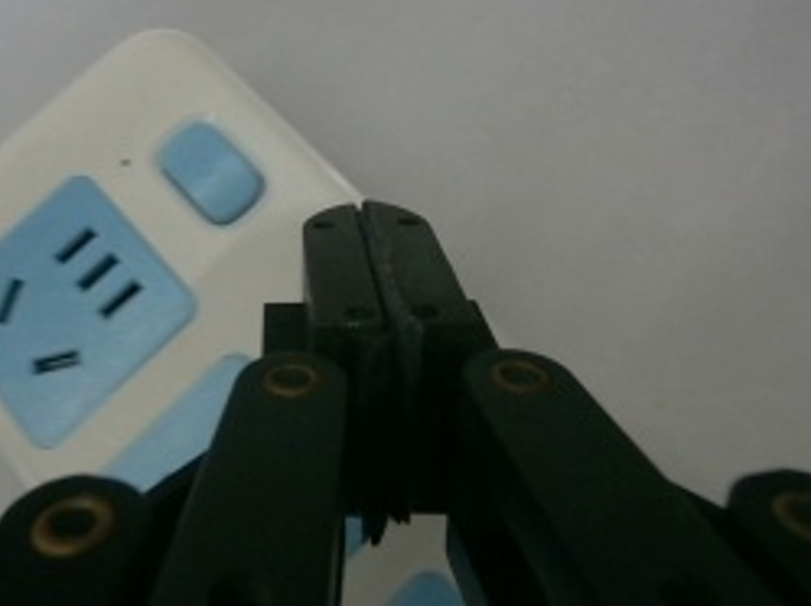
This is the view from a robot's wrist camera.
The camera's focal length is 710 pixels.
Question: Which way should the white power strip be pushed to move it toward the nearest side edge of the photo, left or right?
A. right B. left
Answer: B

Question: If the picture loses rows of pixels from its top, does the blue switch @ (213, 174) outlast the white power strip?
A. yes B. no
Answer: B

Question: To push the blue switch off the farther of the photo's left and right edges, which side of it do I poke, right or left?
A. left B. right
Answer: A

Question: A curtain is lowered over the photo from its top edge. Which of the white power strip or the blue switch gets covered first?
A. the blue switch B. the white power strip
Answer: A

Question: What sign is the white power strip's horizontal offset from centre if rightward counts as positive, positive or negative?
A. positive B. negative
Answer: B

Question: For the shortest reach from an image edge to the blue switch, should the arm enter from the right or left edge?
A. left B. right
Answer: A

